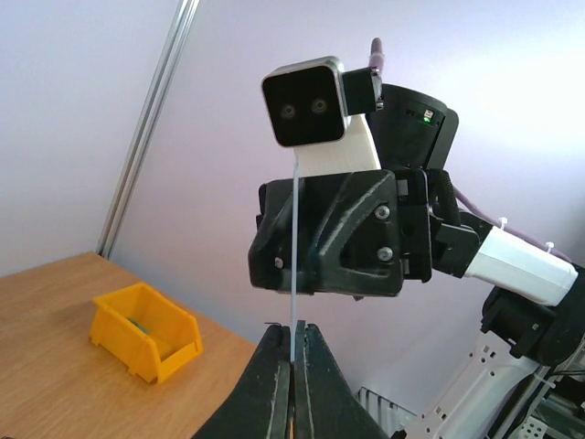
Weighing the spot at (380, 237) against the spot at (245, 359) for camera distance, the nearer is the spot at (380, 237).
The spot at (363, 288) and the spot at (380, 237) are 35 mm apart.
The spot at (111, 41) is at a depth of 659 mm.
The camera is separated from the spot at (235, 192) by 830 mm.
